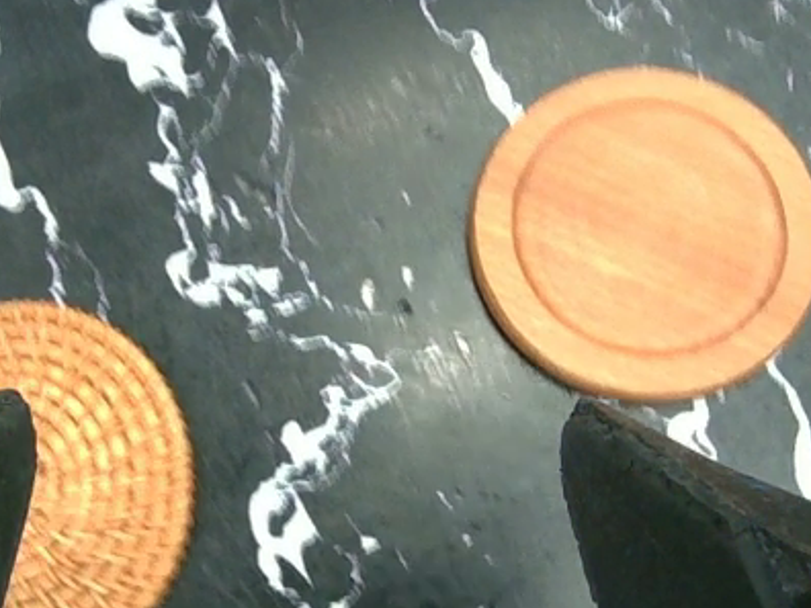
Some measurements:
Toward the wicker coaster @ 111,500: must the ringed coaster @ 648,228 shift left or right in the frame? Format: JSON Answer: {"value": "left"}
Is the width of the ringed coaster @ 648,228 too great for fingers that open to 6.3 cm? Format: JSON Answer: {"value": true}
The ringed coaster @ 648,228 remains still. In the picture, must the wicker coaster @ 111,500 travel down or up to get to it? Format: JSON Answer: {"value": "up"}
